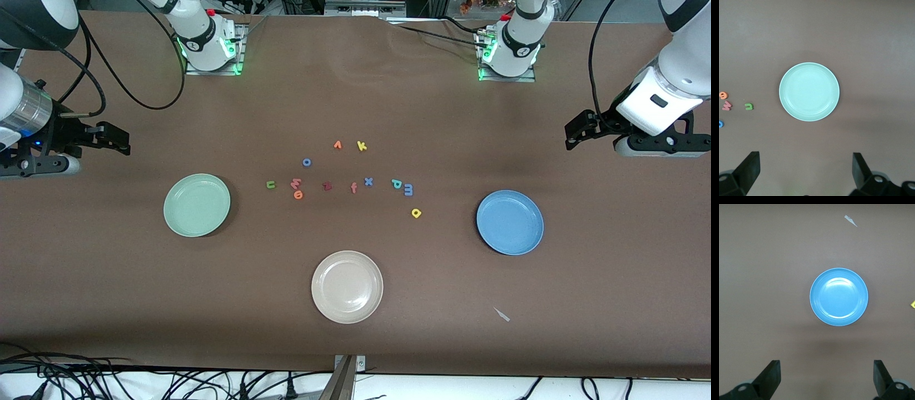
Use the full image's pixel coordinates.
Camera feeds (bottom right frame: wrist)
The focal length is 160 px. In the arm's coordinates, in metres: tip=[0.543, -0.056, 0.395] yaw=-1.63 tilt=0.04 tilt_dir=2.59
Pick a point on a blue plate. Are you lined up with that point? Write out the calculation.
Blue plate: pixel (838, 297)
Going straight down, the gripper lands at: (836, 307)
Offset right in the image ≈ 0.008 m
Offset up in the image ≈ 0.034 m
Image right, in the arm's axes = (cos(yaw), sin(yaw)) = (cos(-1.63), sin(-1.63)) = (-0.059, -0.998)
Image up, in the arm's axes = (-sin(yaw), cos(yaw)) = (0.998, -0.059)
Move = offset right × image right + offset up × image up = 0.008 × (-0.059, -0.998) + 0.034 × (0.998, -0.059) = (0.033, -0.010) m
Goal = tip + move = (0.543, -0.056) + (0.033, -0.010) = (0.576, -0.066) m
Length of the move = √(0.033² + (-0.010)²) = 0.034 m
Lined up (within 0.02 m)? 0.034 ≥ 0.02, so no
